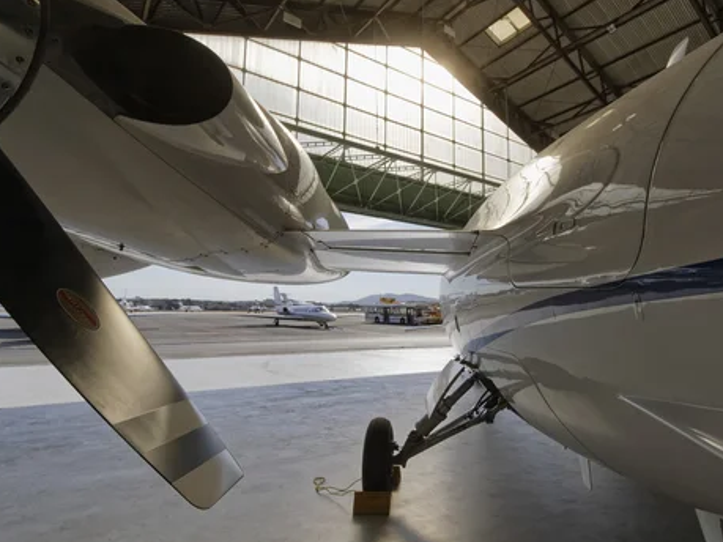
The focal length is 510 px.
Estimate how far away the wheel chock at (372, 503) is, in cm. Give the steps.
Edges: (352, 503), (391, 504)
True span ≈ 30.0 cm
Span in pixels = √((391 − 352)² + (504 − 503)²) = 39 px
Distance from the camera = focal length × true span ÷ span in pixels = 510 × 30.0 ÷ 39 = 392.3 cm
